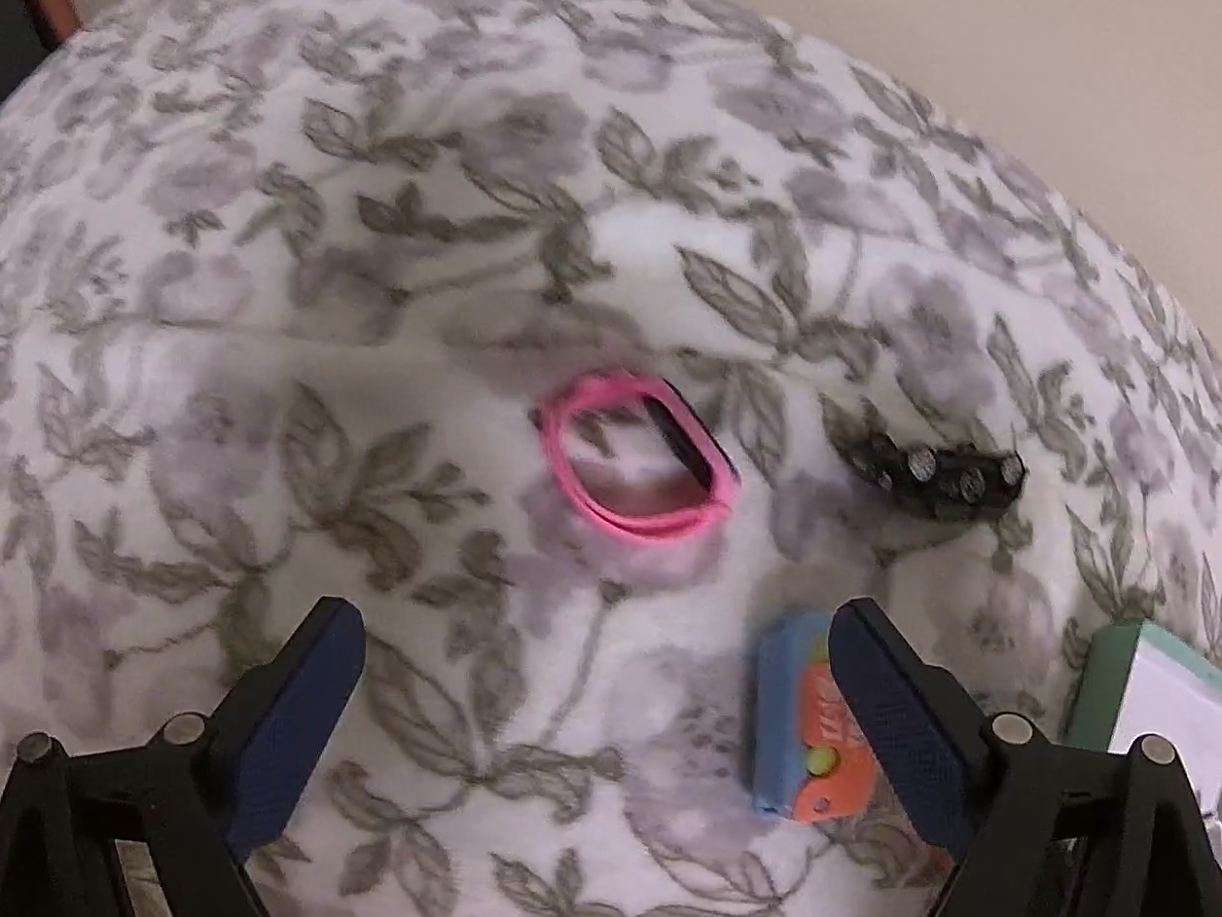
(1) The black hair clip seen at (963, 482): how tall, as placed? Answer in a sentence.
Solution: It's 3.2 centimeters tall.
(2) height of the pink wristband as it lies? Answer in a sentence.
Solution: It's 1.7 centimeters tall.
